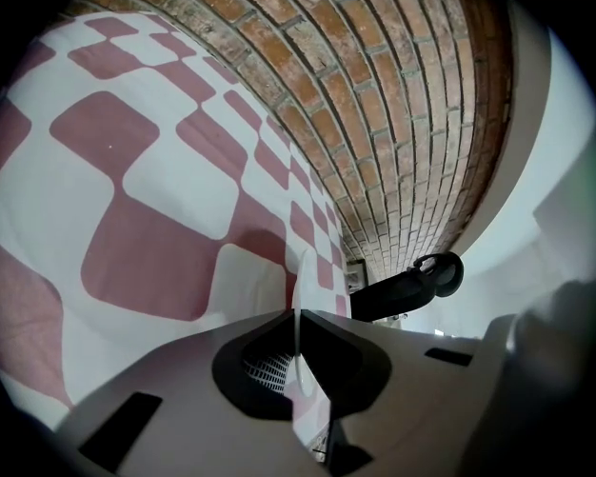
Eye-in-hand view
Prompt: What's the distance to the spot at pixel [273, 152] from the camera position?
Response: Approximately 236mm.

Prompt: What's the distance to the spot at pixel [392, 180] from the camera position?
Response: Approximately 418mm.

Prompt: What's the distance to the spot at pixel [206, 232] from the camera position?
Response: Approximately 105mm.

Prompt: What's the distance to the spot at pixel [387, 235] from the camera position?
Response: Approximately 723mm.

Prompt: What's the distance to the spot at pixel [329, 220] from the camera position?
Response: Approximately 421mm.

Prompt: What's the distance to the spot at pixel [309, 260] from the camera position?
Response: Approximately 245mm.

